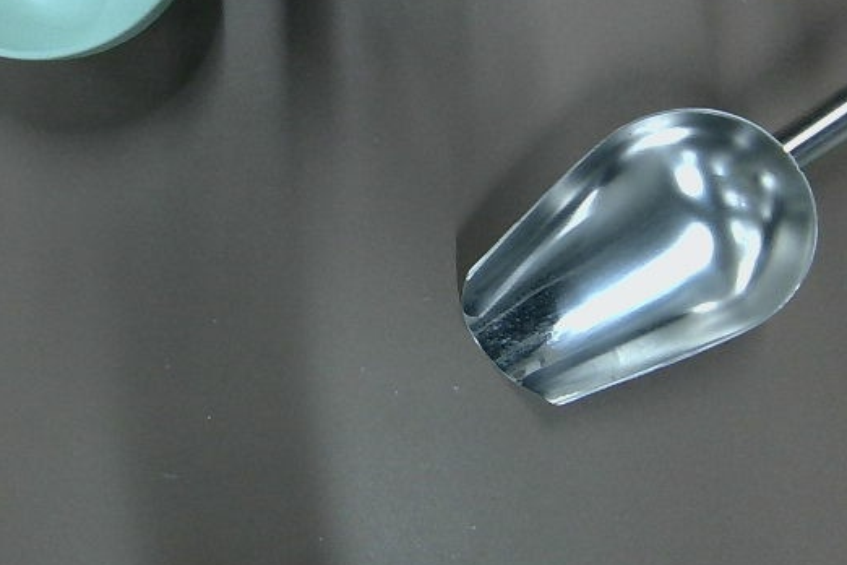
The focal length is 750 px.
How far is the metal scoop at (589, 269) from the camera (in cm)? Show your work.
Actual size ≈ 15.1 cm
Endpoints: (466, 323), (804, 177)
Size in the image = √((804 − 466)² + (323 − 177)²) = 368 px
Depth = focal length × actual size ÷ size in the image = 750 × 15.1 ÷ 368 = 30.8 cm
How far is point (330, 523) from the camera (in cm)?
34.5
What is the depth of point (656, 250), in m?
0.325
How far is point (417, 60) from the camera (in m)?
0.355
